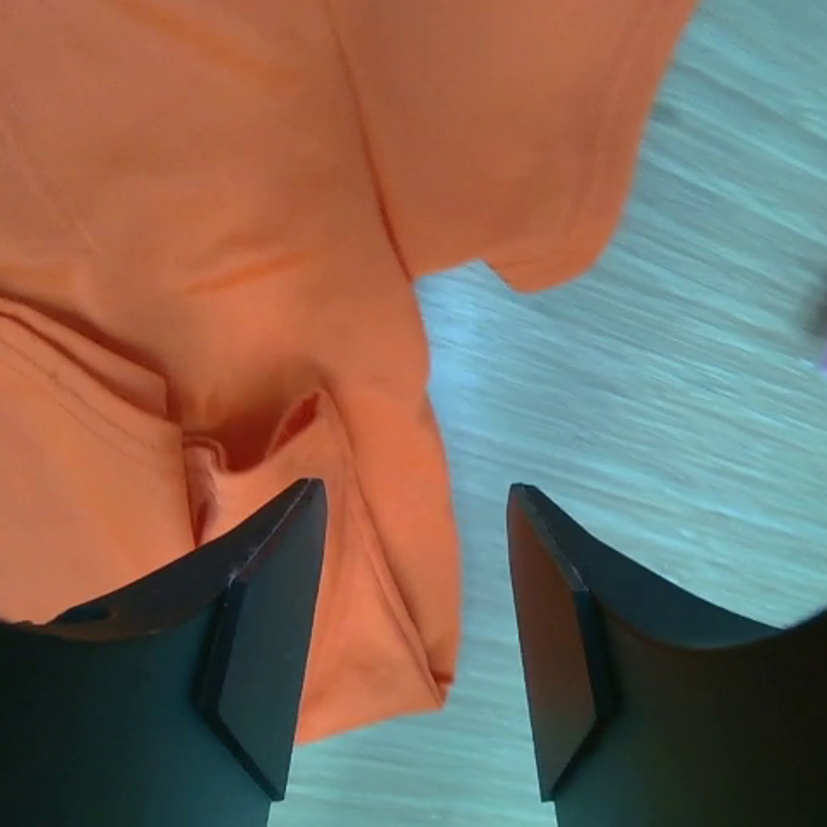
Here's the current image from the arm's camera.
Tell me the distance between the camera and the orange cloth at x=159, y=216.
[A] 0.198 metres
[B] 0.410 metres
A
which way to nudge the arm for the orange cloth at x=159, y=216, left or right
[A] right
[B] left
B
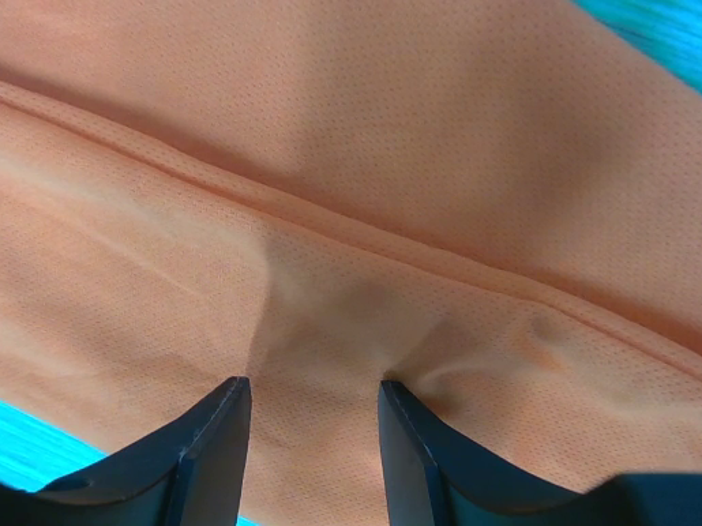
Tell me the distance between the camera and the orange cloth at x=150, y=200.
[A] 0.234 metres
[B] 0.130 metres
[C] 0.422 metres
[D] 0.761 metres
B
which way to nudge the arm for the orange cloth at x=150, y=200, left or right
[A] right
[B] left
B
